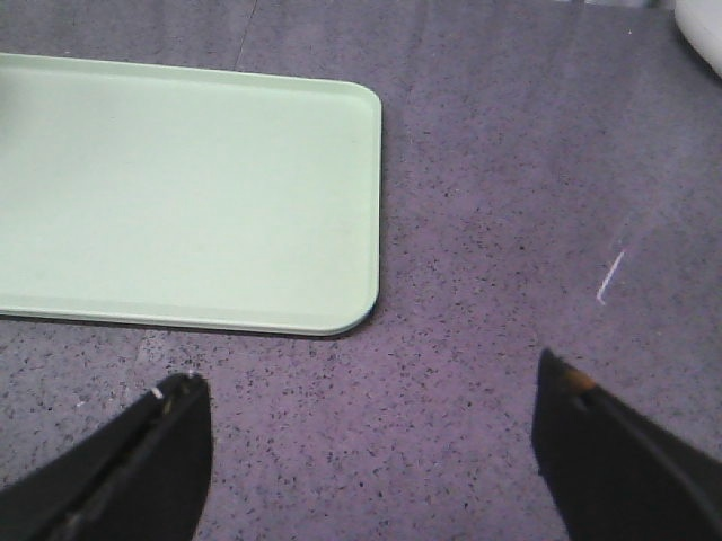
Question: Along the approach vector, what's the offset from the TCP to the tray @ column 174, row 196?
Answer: The tray @ column 174, row 196: 28.1 centimetres.

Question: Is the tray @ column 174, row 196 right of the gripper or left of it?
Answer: The tray @ column 174, row 196? left.

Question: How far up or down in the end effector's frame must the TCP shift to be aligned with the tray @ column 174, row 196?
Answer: It's 2.6 centimetres down in the gripper's frame.

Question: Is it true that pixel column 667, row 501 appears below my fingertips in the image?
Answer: Yes.

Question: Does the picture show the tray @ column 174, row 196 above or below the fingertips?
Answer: The tray @ column 174, row 196 appears above the fingertips in the picture.

